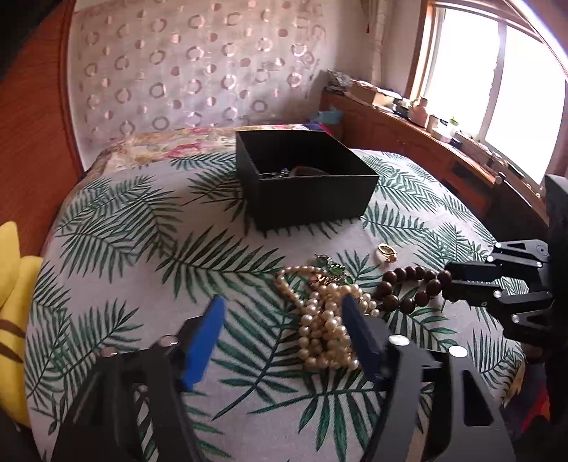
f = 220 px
Input: is the black open box at 305,181 nearer to camera compared to the spot at 425,117
Write 1 for yes and 0 for no.
Output: 1
Input: At what distance from the camera does the leaf-print cloth at 142,231 appear? Reply in plain English.
Output: It's roughly 7.4 inches from the lens.
Input: does the spot at 131,146 exceed 80 inches in distance from the camera
Write 1 for yes and 0 for no.
Output: 0
Input: From this vantage point, how far off is the spot at 132,324? Reply in plain English.
Output: Roughly 4.9 inches from the viewpoint.
Input: how far between the spot at 131,146 and the spot at 280,339
Reply in plain English.
Output: I get 50.7 inches.
Input: Need the closer of the spot at 280,339 and the spot at 383,301 to the camera. Reply in plain English.
Output: The spot at 280,339 sits closer.
